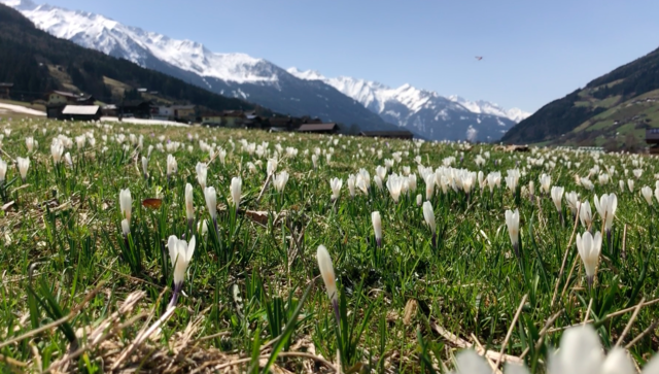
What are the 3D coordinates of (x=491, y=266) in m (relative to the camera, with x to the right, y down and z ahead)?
(0.95, 0.46, 2.49)

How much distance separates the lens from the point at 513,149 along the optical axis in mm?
16094

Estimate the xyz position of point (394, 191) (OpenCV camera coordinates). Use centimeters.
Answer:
(54, 3, 350)

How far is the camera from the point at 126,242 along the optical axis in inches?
94.0

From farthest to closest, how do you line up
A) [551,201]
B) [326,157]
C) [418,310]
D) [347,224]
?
[326,157], [551,201], [347,224], [418,310]

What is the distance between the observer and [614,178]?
7.73 meters

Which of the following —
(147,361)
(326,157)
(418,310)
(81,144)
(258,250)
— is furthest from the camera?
(326,157)

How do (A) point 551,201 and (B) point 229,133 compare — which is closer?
(A) point 551,201

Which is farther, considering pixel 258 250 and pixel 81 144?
pixel 81 144

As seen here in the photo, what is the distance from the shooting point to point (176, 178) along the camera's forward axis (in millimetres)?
4664

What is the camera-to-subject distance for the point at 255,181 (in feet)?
16.6

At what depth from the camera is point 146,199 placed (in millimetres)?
3617

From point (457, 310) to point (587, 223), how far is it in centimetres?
121

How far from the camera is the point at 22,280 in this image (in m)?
2.12

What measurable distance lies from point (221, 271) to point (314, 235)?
876 mm

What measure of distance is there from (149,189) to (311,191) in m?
1.64

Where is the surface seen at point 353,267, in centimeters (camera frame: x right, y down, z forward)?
(15, 49, 258)

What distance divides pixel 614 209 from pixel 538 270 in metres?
0.79

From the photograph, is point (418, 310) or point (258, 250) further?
point (258, 250)

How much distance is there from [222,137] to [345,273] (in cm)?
1249

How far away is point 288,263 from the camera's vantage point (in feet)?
7.97

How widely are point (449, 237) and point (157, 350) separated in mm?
2275

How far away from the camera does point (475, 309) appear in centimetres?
207
